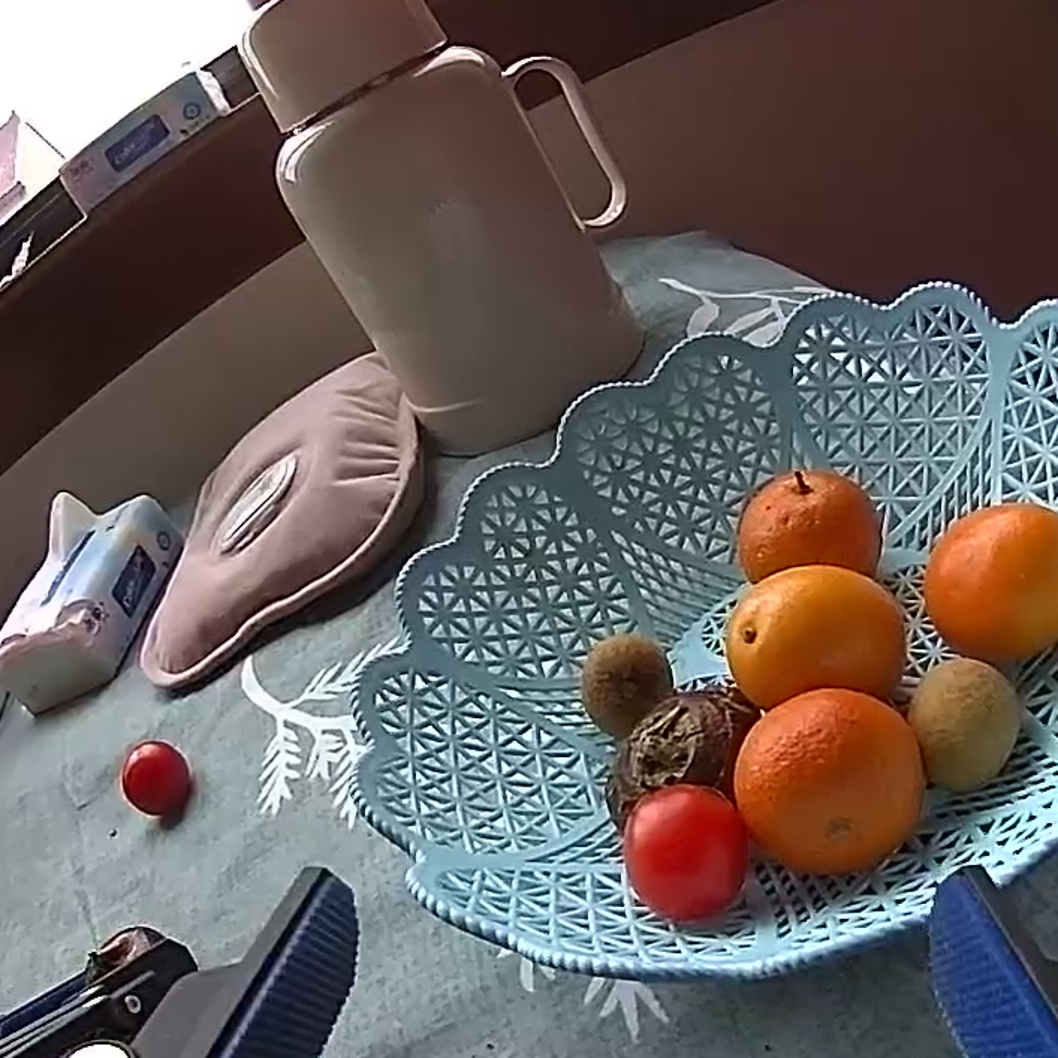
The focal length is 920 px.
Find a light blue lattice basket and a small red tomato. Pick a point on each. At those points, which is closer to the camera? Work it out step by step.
Light blue lattice basket: at (948, 407), depth ~ 25.4 cm
Small red tomato: at (683, 847), depth ~ 17.9 cm
Comparison: 17.9 < 25.4
Answer: small red tomato
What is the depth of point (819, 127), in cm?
64.7
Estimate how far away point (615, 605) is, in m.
0.28
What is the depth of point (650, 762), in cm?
20.7
